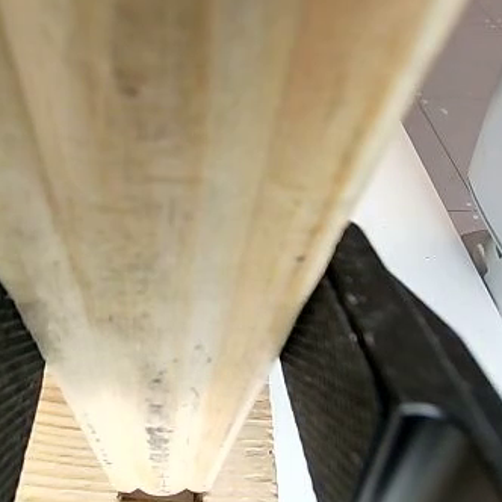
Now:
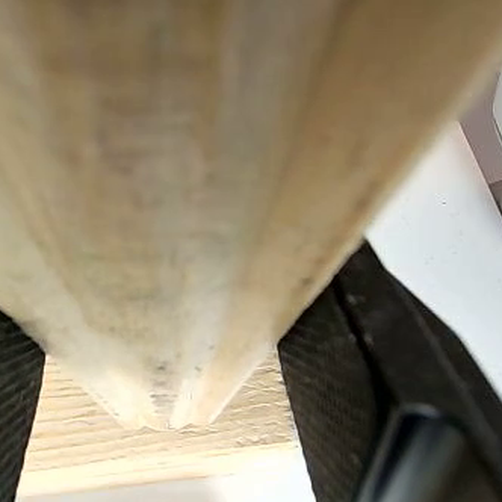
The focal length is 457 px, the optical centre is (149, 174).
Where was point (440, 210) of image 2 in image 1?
[427, 265]
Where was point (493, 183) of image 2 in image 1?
[465, 234]
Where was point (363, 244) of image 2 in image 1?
on the gripper
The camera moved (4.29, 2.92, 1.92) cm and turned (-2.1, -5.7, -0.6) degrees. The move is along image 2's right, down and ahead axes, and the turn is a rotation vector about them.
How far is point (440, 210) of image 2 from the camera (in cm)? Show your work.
Match in image 1: (427, 265)
Lens distortion: small
With the camera's turn undone = (427, 265) rotated by (2.1, 5.7, 0.6) degrees = (490, 257)
Disparity in x = 490 - 440 = 50 px
Pixels from centre = 490 - 149 = 341 px
Depth = (focal length · move right - pixels from centre · move ahead) / disparity = (457 · 4.29 - 341 · 1.92) / 50 = (1960.53 - 654.72) / 50 = 1305.81 / 50 = 26.1 cm
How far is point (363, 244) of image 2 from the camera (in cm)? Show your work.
Match in image 1: it moves with the camera, so can't triangulate
Estimated depth ≈ 6.9 cm
